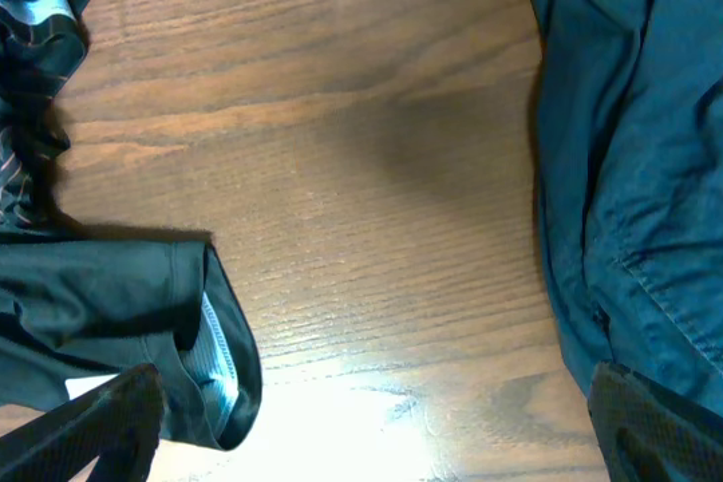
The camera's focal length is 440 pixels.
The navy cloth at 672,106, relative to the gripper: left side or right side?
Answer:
right
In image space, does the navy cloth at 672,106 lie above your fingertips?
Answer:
yes
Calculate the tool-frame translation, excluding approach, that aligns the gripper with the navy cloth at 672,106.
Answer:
right: 6.4 in, up: 1.6 in
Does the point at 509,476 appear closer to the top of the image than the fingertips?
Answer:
no
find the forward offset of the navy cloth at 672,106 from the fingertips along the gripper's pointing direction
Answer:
roughly 6.9 in
